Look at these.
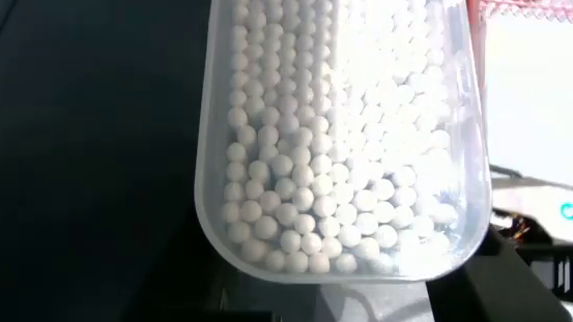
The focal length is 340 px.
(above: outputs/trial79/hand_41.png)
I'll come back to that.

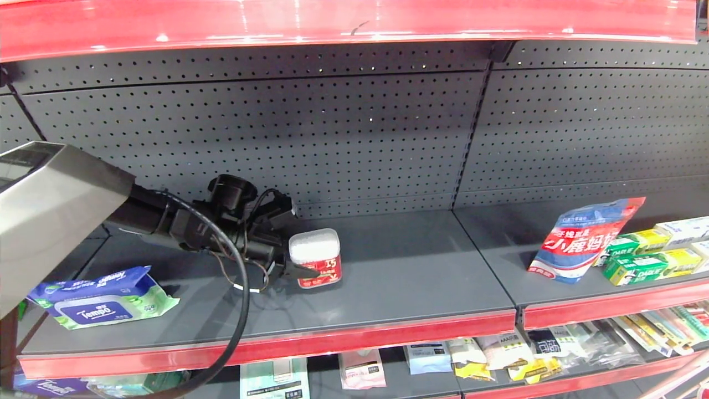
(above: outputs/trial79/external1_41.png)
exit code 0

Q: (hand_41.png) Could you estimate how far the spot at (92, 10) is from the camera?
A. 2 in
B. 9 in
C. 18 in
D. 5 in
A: B
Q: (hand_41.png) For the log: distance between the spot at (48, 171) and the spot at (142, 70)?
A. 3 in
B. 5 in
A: A
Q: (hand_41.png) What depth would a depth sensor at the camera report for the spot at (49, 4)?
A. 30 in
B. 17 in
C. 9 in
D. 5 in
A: C
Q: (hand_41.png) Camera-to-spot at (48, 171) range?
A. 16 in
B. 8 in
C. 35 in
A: B
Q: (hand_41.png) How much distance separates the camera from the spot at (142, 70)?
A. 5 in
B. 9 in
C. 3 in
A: B
